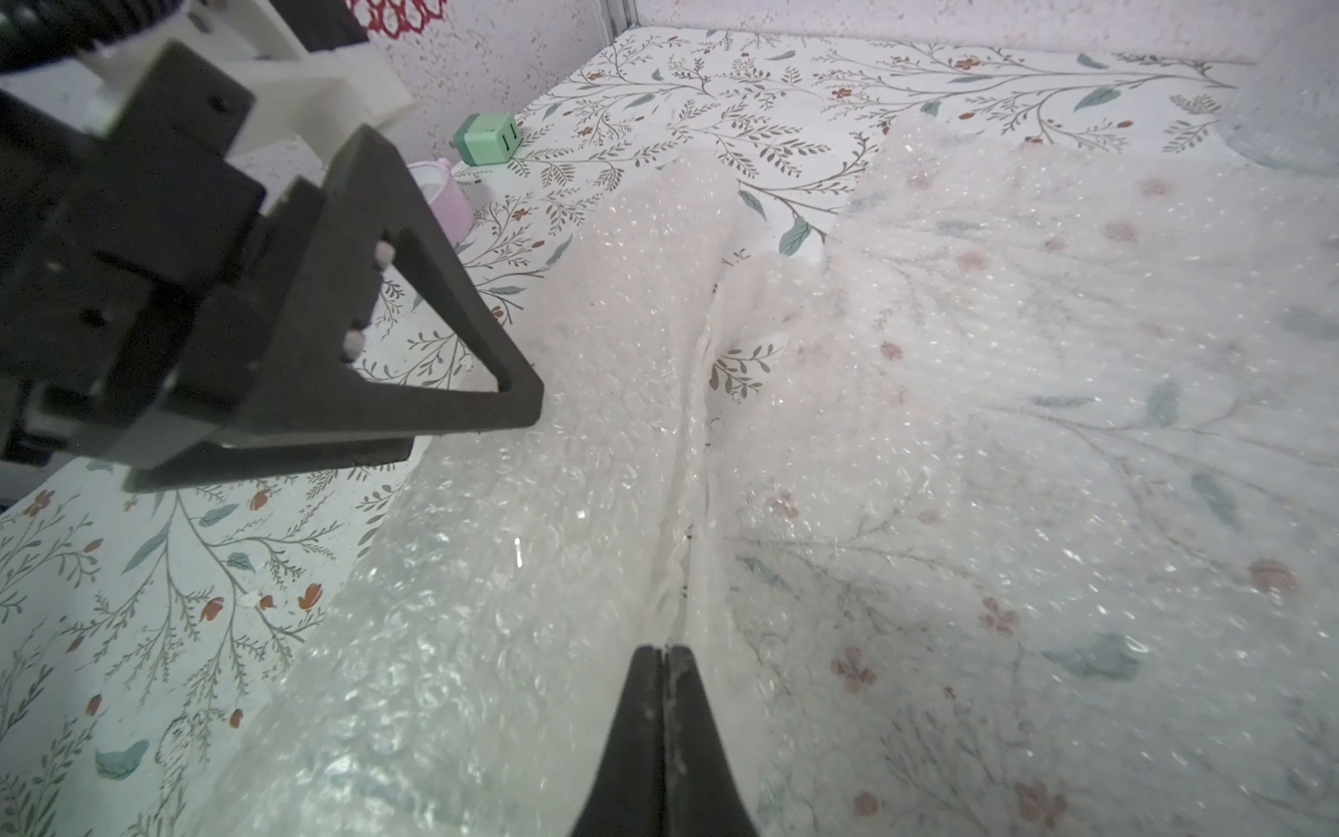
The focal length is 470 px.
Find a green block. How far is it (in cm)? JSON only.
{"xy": [485, 141], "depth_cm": 41.5}
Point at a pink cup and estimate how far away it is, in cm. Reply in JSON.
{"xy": [439, 187], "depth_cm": 37.4}
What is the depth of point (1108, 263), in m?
0.239
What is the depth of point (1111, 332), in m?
0.218
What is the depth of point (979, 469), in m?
0.197
